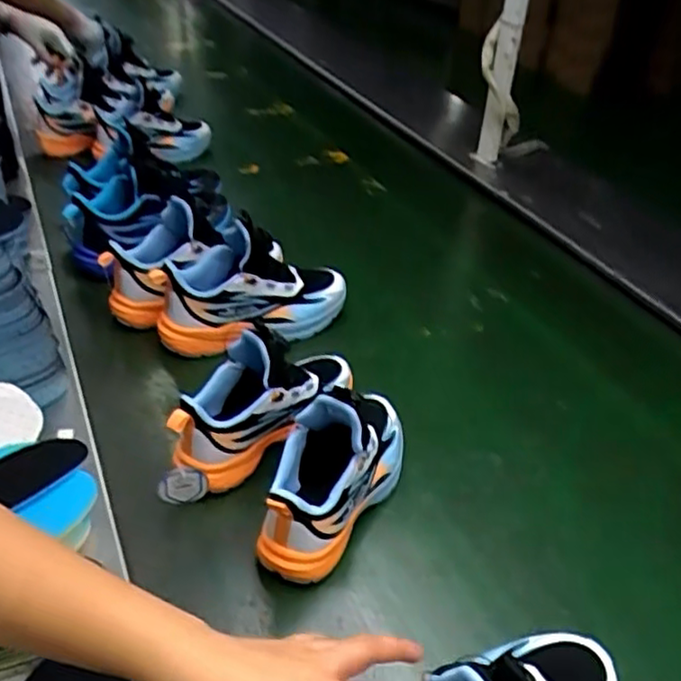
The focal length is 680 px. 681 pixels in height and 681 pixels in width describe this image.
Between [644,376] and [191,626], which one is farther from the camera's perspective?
[644,376]

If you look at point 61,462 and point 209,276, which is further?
point 209,276

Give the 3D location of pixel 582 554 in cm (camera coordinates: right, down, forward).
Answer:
(22.8, 20.2, 63.7)

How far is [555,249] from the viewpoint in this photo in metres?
1.11

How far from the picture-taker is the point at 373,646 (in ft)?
1.32

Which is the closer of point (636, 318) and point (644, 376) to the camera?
point (644, 376)

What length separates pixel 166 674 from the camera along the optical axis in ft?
1.17

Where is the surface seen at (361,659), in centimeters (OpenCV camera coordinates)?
(1.2, 18.8, 39.9)

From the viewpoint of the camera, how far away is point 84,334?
0.89 meters

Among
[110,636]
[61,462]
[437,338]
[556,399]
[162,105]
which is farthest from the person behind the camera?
[162,105]

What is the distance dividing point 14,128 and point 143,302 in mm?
607

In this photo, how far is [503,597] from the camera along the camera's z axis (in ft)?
2.03

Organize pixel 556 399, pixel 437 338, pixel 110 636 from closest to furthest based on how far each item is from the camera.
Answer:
pixel 110 636, pixel 556 399, pixel 437 338

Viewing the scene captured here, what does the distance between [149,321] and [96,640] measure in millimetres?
542

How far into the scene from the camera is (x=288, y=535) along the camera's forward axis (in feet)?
1.90

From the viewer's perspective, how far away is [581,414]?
2.615 ft

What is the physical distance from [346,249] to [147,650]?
1.06 metres

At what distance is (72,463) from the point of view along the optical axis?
0.63 meters

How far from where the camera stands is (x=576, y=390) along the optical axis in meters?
0.83

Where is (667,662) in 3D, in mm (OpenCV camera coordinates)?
(274, 270, 567)

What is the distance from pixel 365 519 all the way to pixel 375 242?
71.8cm

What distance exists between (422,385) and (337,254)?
0.59m

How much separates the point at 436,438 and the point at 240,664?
442 mm
